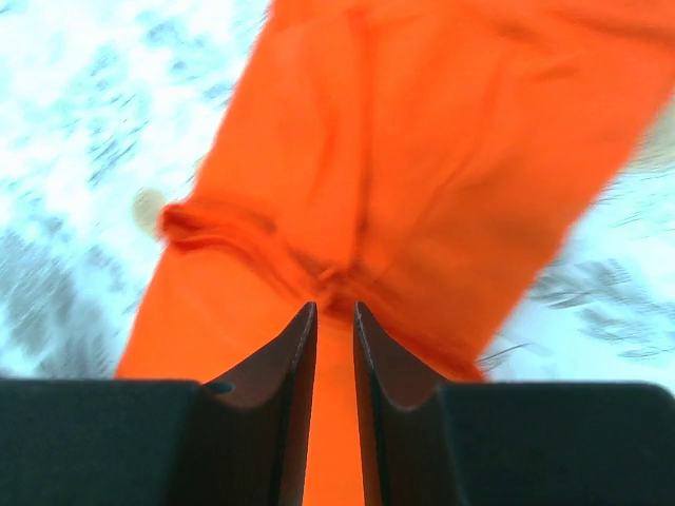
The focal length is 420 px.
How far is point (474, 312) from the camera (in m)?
0.205
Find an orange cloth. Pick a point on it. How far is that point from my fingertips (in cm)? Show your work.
Where the fingertips would meet: pixel (334, 311), depth ≈ 14.9 cm
Orange cloth: pixel (408, 155), depth ≈ 21.1 cm
Ahead = object depth - fingertip depth = 21.1 - 14.9 = 6.2 cm
Right of the fingertips ≈ 3.7 cm
Down from the fingertips ≈ -7.1 cm
Straight-line distance = sqrt(ahead^2 + right^2 + down^2) = sqrt(6.2^2 + 3.7^2 + (-7.1)^2) = 10.1 cm
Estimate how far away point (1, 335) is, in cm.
37.0
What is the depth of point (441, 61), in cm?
20.2
